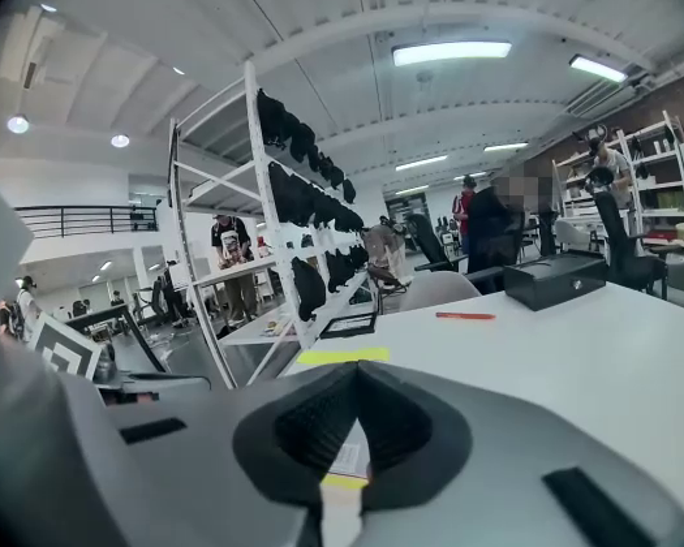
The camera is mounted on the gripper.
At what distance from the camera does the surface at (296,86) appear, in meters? The camera is 1.613m from the surface at (296,86).
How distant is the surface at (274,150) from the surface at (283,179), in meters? approx 0.384m
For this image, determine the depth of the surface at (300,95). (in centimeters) It's roughly 176.9cm from the lens.
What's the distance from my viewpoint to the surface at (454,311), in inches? Looks like 17.2in.
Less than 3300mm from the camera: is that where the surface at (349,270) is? yep
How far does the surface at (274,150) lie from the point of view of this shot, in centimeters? Roughly 92.1cm.
